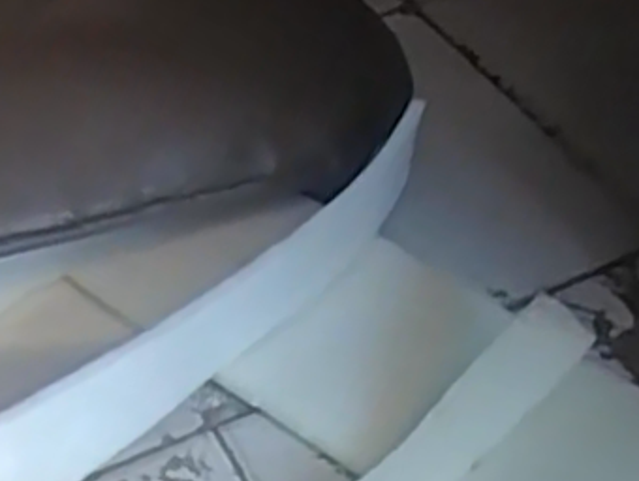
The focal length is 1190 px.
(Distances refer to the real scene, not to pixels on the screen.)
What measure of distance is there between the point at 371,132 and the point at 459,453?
0.212m

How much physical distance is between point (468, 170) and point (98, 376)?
1.076 ft

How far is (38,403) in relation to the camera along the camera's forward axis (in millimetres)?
523

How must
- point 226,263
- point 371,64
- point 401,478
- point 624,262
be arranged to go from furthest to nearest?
point 371,64 → point 624,262 → point 226,263 → point 401,478

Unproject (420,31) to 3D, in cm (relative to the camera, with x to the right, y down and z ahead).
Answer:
(7.2, -15.1, 87.1)

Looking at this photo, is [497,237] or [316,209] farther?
[497,237]

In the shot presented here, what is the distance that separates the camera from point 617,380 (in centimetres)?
62.1

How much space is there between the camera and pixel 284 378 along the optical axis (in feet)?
2.101

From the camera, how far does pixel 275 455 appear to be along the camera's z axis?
606mm

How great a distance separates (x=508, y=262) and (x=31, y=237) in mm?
277

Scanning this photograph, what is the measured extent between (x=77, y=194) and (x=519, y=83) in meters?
0.344

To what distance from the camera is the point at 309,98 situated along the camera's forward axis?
74.6cm

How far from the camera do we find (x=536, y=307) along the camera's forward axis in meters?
0.595

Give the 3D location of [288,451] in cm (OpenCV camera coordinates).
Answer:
(-1.6, 10.8, 60.7)

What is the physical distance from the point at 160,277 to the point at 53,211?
7.8 centimetres

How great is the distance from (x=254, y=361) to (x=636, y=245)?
9.89 inches

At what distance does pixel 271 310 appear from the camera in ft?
2.085

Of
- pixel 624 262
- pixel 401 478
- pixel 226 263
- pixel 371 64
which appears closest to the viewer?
pixel 401 478

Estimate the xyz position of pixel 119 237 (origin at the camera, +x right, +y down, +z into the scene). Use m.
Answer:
(-0.105, -0.001, 0.622)

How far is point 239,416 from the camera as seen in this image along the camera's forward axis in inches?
24.55

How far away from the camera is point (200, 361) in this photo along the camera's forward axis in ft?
1.979

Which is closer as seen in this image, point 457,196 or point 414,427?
point 414,427

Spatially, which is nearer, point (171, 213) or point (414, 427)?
point (414, 427)
